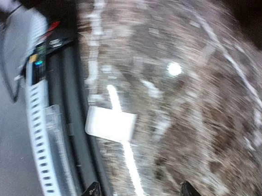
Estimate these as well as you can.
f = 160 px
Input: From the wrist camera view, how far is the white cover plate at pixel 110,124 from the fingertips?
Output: Approx. 4.3 in.
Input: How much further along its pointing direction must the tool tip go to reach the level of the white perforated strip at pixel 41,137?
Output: Approx. 4.4 in.
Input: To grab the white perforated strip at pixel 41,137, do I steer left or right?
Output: Left.
